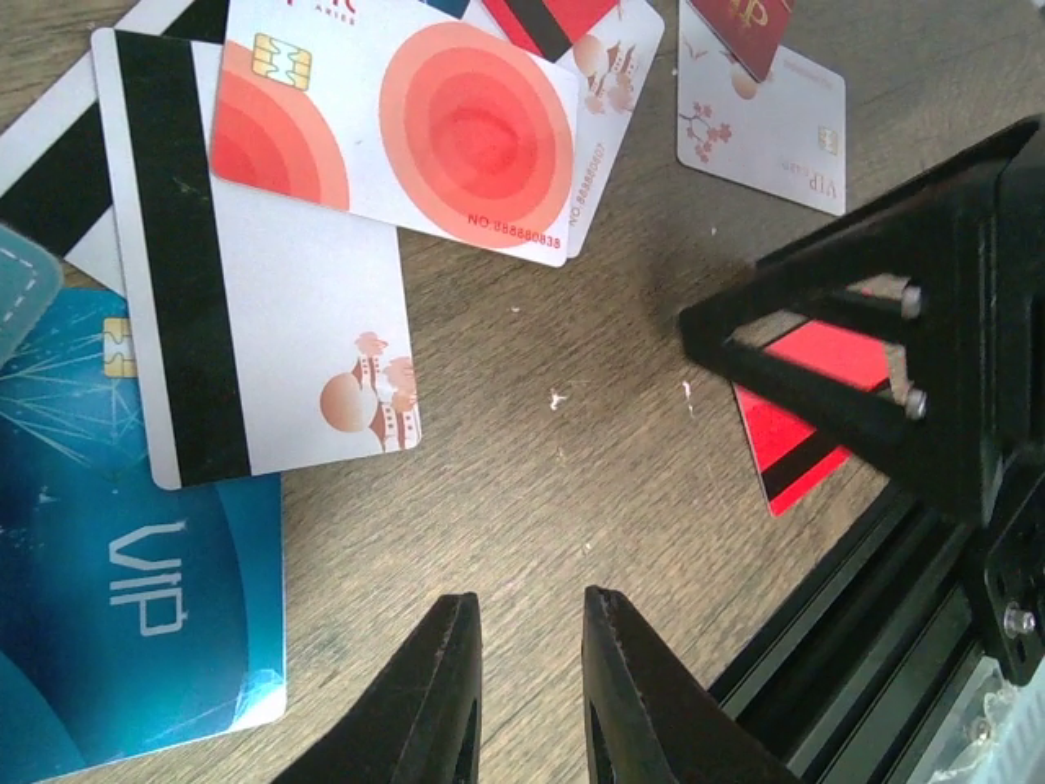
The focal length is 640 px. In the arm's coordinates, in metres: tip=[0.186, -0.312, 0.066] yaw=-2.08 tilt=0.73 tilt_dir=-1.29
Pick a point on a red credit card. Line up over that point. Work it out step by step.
Red credit card: pixel (748, 25)
Where the gripper would land: (395, 565)
Error right in the image ≈ 0.121 m
Error up in the image ≈ 0.166 m
Image right, in the arm's axes = (cos(yaw), sin(yaw)) = (cos(-2.08), sin(-2.08)) = (-0.487, -0.873)
Image up, in the arm's axes = (-sin(yaw), cos(yaw)) = (0.873, -0.487)
Move = error right × image right + error up × image up = 0.121 × (-0.487, -0.873) + 0.166 × (0.873, -0.487) = (0.086, -0.186) m
New position = tip + move = (0.186, -0.312) + (0.086, -0.186) = (0.272, -0.498) m
Distance to move = √(0.086² + (-0.186)²) = 0.205 m
Lined up before moving (within 0.02 m)? 0.205 ≥ 0.02, so no
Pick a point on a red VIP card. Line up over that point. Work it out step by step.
Red VIP card: pixel (795, 456)
Where the gripper would land: (395, 565)
Error right in the image ≈ 0.144 m
Error up in the image ≈ 0.021 m
Image right, in the arm's axes = (cos(yaw), sin(yaw)) = (cos(-2.08), sin(-2.08)) = (-0.487, -0.873)
Image up, in the arm's axes = (-sin(yaw), cos(yaw)) = (0.873, -0.487)
Move = error right × image right + error up × image up = 0.144 × (-0.487, -0.873) + 0.021 × (0.873, -0.487) = (-0.052, -0.136) m
New position = tip + move = (0.186, -0.312) + (-0.052, -0.136) = (0.134, -0.448) m
Distance to move = √((-0.052)² + (-0.136)²) = 0.146 m
Lined up before moving (within 0.02 m)? 0.146 ≥ 0.02, so no
